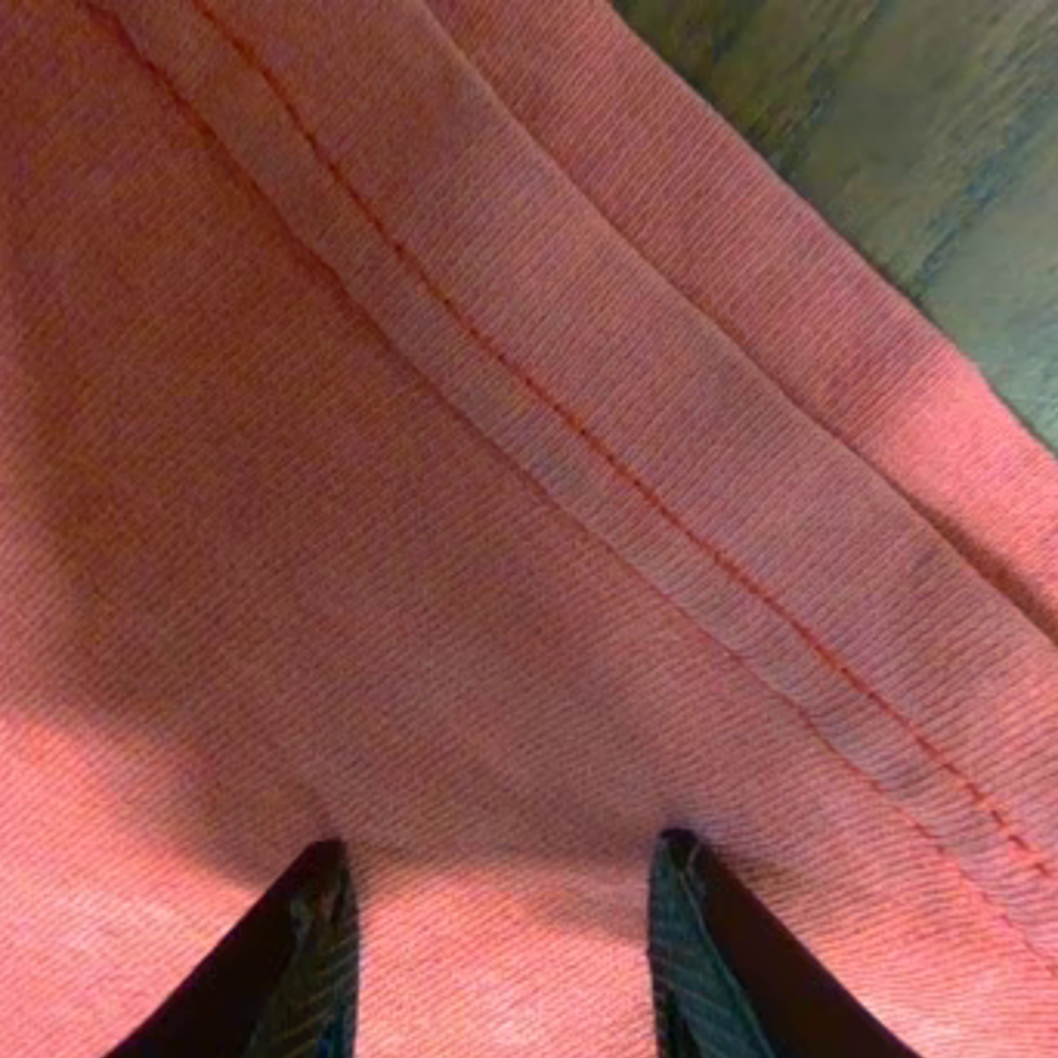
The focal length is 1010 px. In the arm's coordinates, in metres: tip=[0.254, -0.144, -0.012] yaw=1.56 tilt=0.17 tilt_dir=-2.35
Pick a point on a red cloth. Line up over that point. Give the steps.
Red cloth: pixel (338, 462)
Going straight down, the gripper lands at: (502, 921)
Gap right in the picture ≈ -0.014 m
Gap up in the picture ≈ 0.043 m
Picture right, in the arm's axes = (cos(yaw), sin(yaw)) = (cos(1.56), sin(1.56)) = (0.011, 1.000)
Picture up, in the arm's axes = (-sin(yaw), cos(yaw)) = (-1.000, 0.011)
Move = gap right × picture right + gap up × picture up = -0.014 × (0.011, 1.000) + 0.043 × (-1.000, 0.011) = (-0.043, -0.014) m
New position = tip + move = (0.254, -0.144) + (-0.043, -0.014) = (0.211, -0.158) m
Length of the move = √((-0.043)² + (-0.014)²) = 0.045 m
Lined up before moving (within 0.02 m)? 0.045 ≥ 0.02, so no
